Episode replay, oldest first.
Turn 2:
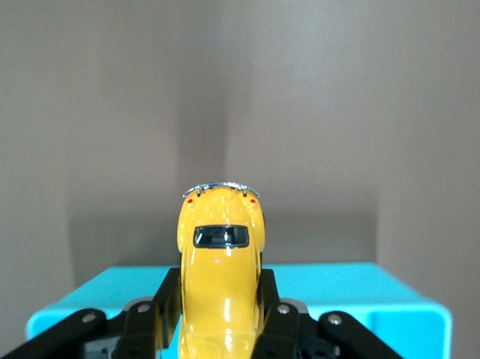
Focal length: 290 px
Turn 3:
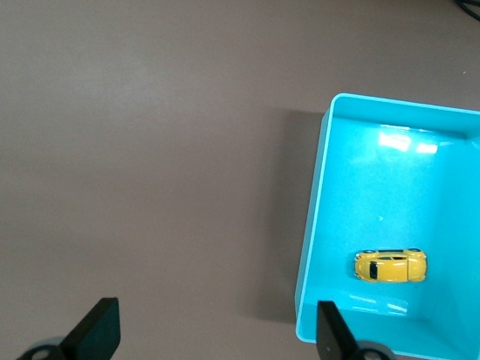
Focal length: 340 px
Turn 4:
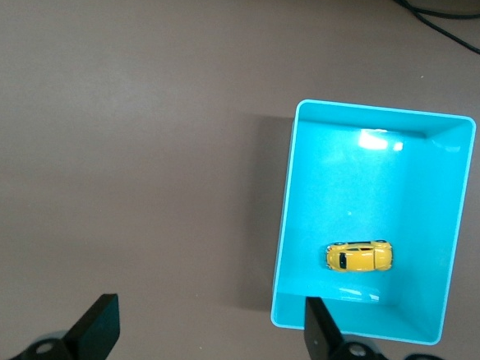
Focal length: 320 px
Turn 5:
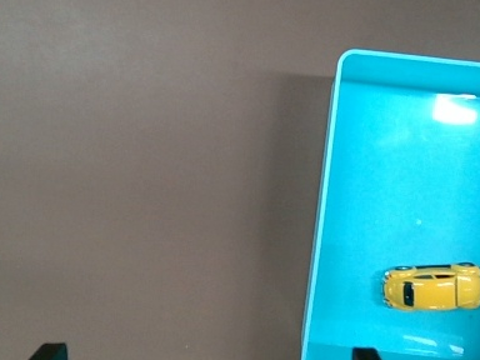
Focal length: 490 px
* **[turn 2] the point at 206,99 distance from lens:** 27.4 centimetres
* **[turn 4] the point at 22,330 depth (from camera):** 55.2 centimetres
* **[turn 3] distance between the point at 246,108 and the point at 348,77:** 15.6 centimetres
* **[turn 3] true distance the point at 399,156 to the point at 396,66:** 13.1 centimetres
